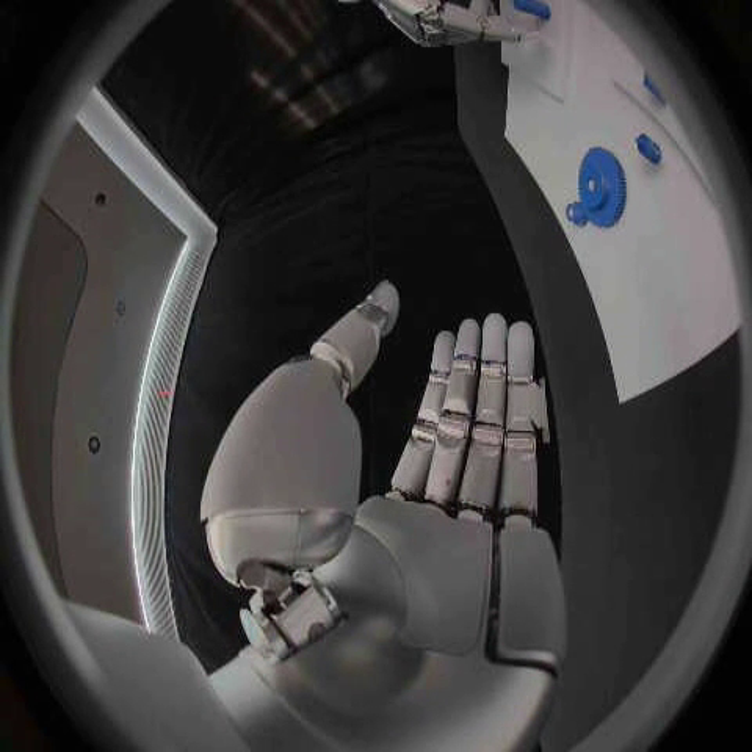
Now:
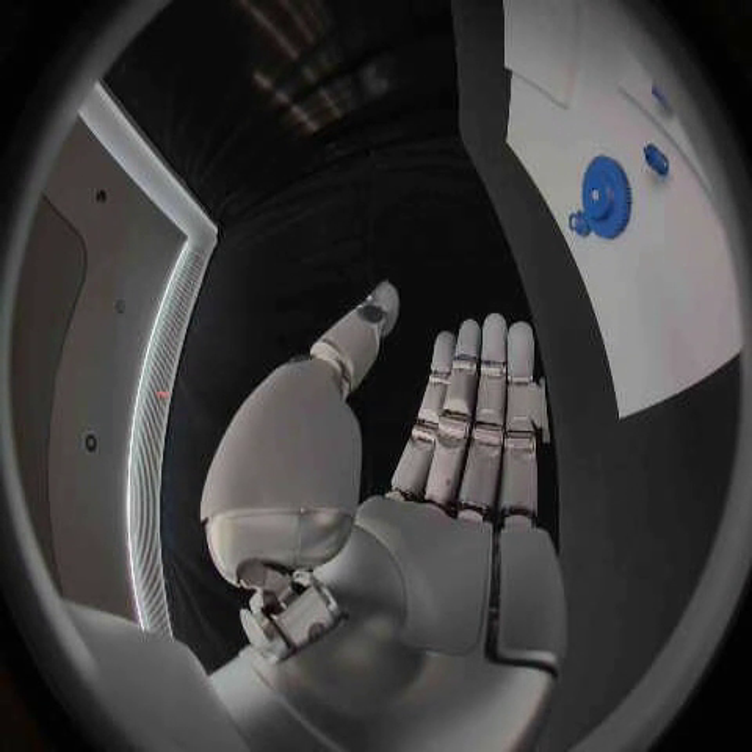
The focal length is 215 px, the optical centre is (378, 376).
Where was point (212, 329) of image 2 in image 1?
[212, 329]
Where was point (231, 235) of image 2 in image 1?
[230, 235]
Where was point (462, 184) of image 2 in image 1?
[461, 179]
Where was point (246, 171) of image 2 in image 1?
[245, 170]
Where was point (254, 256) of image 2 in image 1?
[254, 255]
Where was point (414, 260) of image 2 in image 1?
[414, 256]
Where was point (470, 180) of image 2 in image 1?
[469, 176]
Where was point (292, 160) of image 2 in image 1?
[290, 159]
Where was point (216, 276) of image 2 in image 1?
[216, 276]
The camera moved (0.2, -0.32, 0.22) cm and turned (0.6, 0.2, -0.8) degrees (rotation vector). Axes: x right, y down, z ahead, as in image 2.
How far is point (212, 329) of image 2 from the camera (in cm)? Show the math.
In image 1: (212, 329)
Lens distortion: too large to triangulate
Estimated depth ≈ 106.1 cm
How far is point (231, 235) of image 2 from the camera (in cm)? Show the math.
In image 1: (230, 235)
Lens distortion: too large to triangulate
Estimated depth ≈ 125.5 cm
